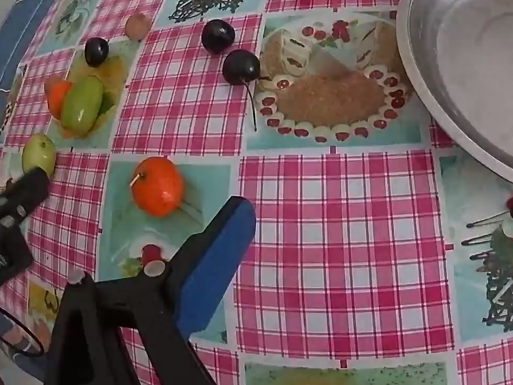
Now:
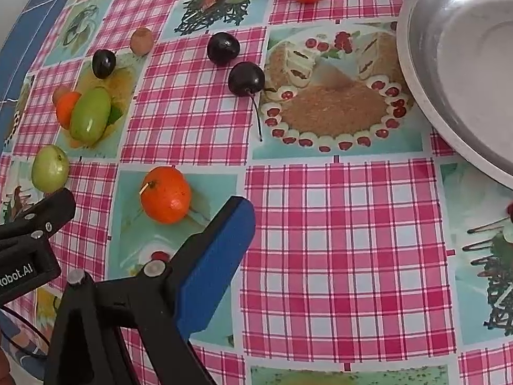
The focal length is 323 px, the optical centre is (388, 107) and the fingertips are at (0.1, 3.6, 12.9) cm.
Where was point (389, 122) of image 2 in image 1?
[387, 112]
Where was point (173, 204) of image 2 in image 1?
[165, 196]
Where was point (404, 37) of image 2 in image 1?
[403, 27]
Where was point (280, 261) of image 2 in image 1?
[274, 254]
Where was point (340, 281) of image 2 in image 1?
[336, 276]
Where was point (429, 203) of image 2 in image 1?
[428, 195]
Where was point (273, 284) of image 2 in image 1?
[267, 278]
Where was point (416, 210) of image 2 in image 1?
[414, 203]
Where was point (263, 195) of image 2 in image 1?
[257, 186]
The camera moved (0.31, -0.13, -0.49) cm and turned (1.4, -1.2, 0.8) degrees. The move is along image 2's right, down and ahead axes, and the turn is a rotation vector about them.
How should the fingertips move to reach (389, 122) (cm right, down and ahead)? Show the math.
Match in image 1: (387, 112)
Lens distortion: small
Corrected for the turn = (387, 112) rotated by (-1.4, 1.2, -0.8) degrees = (394, 120)
Shift in x = 394 − 389 = 5 px, too small to triangulate
Depth ≈ 21.4 cm
Right of the camera = (x − centre x) × depth ÷ focal length = (389 − 388) × 21.4 ÷ 323 = 0.1 cm
Down from the camera = (y − centre y) × depth ÷ focal length = (122 − 107) × 21.4 ÷ 323 = 1.0 cm
Offset = (right, down, depth) − fingertips = (0.1, 1.0, 21.4) − (0.1, 3.6, 12.9) = (0.0, -2.6, 8.5) cm
Would closing now pinch that exact spot? no
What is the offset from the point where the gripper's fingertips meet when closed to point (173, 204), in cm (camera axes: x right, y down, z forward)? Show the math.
Match in image 1: (165, 196)
Lens distortion: too large to triangulate
Depth ≈ 15.7 cm
Right of the camera ≈ -13.0 cm
Down from the camera ≈ 5.9 cm
Offset = (right, down, depth) − fingertips = (-13.0, 5.9, 15.7) − (0.1, 3.6, 12.9) = (-13.1, 2.3, 2.8) cm
Would closing now pinch that exact spot? no
